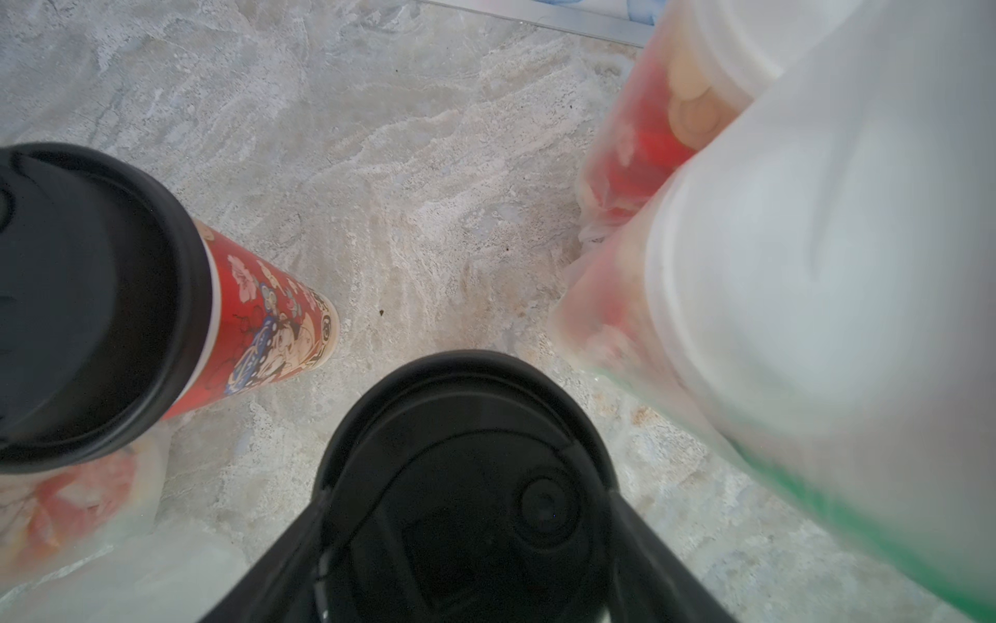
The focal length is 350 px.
<question>Across and up/down, how far is the black-lidded cup seen at (x=464, y=485) from where the TCP is pointing?</question>
<answer>left: 0.4 cm, then up: 1.5 cm</answer>
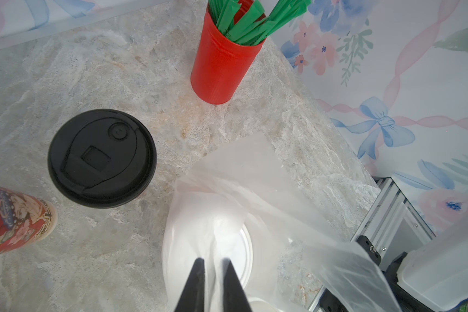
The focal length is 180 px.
<question>Across and up/down, how far is the black-lid cup seen at (x=102, y=157) from where the TCP is pointing?
A. right: 9.8 cm, then up: 1.9 cm
B. left: 9.8 cm, then up: 1.9 cm</question>
<answer>B</answer>
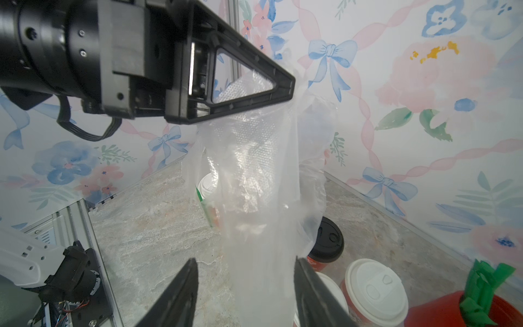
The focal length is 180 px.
<question>Across and up/down, how far is the carrier bag seen at (x=255, y=169) from where the TCP is pointing?
A. right: 0.3 cm, then down: 2.0 cm
B. right: 0.3 cm, then up: 2.0 cm</question>
<answer>B</answer>
